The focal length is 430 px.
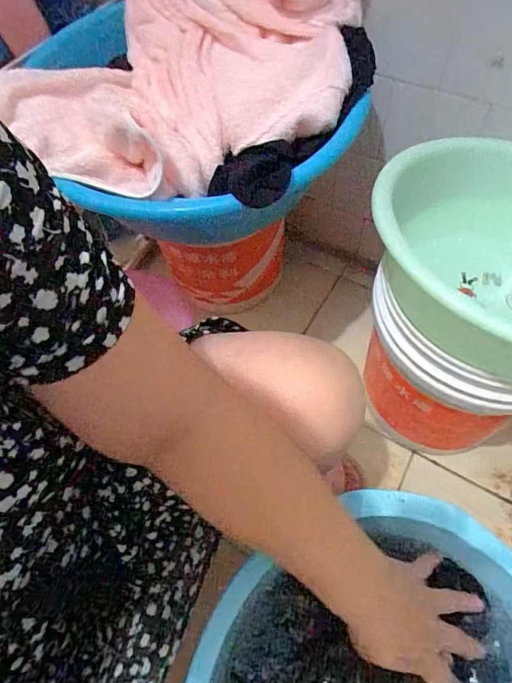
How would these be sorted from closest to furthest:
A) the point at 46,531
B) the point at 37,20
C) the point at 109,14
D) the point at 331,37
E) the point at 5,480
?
1. the point at 5,480
2. the point at 46,531
3. the point at 331,37
4. the point at 37,20
5. the point at 109,14

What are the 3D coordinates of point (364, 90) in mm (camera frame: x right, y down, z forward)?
(135, -312, 500)

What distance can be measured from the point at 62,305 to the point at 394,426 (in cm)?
68.8

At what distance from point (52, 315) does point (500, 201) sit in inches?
23.80

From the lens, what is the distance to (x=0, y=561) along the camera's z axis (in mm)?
284

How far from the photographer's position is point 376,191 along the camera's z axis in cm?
48.9

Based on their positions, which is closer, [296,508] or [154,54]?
[296,508]

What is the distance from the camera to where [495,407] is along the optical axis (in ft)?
1.737

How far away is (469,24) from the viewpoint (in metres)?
0.522

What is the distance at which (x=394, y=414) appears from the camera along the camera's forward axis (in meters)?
0.757

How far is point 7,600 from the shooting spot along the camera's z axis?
11.60 inches

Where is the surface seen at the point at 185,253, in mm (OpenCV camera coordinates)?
(-132, -167, 796)

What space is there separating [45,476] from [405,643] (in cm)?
30.4

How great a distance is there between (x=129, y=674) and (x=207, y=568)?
0.357ft

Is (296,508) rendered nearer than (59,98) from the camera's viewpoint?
Yes

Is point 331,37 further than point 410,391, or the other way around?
point 410,391

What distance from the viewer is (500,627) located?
0.418m

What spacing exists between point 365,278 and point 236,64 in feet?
1.898

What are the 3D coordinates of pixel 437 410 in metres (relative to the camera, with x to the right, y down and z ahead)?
(0.263, 0.097, 0.620)

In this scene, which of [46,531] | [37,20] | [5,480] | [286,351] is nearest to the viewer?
[5,480]

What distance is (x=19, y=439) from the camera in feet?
0.844

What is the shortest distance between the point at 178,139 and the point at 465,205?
41.0cm

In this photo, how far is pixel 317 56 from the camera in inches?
19.77
